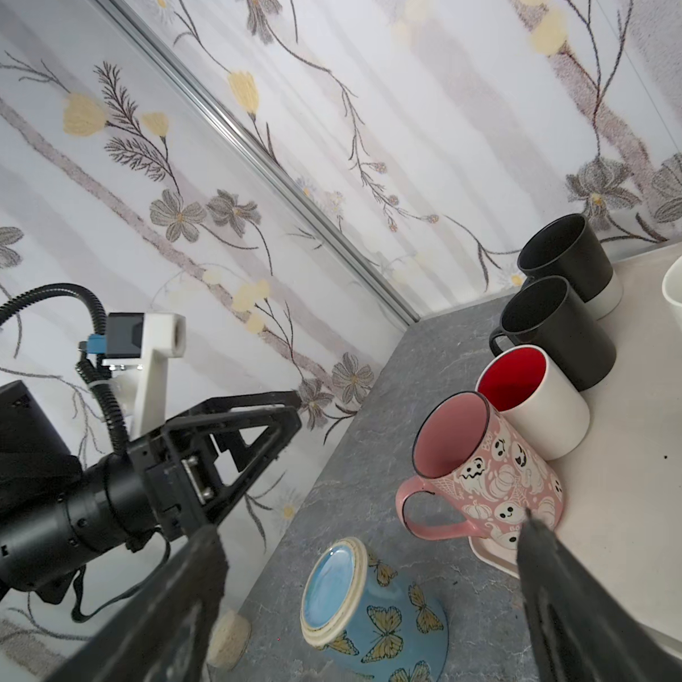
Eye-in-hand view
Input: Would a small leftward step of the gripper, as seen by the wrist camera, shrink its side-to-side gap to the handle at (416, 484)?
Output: No.
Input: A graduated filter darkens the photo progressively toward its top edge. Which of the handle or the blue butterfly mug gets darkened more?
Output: The handle.
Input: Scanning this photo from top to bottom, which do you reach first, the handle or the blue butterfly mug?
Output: The handle.
